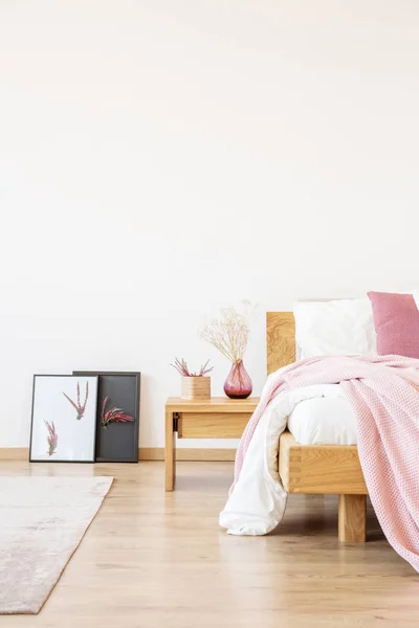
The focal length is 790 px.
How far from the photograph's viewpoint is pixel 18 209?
4840 mm

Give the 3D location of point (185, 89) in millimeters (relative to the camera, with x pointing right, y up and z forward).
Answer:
(-146, 1392, 4867)

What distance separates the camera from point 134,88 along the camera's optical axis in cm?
487

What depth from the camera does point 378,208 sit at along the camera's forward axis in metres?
4.86

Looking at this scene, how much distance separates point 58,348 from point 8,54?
1.84 m

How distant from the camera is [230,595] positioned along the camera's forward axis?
222 cm

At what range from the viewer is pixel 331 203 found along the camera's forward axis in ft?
15.9

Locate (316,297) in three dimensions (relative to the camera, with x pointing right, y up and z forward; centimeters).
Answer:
(66, 10, 482)

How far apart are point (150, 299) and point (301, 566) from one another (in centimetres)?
256

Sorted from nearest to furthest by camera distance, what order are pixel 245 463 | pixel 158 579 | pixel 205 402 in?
pixel 158 579
pixel 245 463
pixel 205 402

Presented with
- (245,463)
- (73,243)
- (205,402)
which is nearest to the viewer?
(245,463)

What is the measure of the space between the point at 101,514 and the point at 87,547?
1.74 feet

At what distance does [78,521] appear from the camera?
3.07 meters

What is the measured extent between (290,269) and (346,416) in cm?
216

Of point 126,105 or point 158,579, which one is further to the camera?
point 126,105

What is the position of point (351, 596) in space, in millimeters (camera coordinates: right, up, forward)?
(400, -795, 2213)

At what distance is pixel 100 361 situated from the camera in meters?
4.80

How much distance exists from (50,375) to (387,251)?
2.19 m

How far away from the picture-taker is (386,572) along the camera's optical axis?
8.07ft

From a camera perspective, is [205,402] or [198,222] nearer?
[205,402]

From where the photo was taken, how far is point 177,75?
487 centimetres

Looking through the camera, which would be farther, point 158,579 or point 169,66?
point 169,66

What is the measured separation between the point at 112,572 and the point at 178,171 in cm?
295
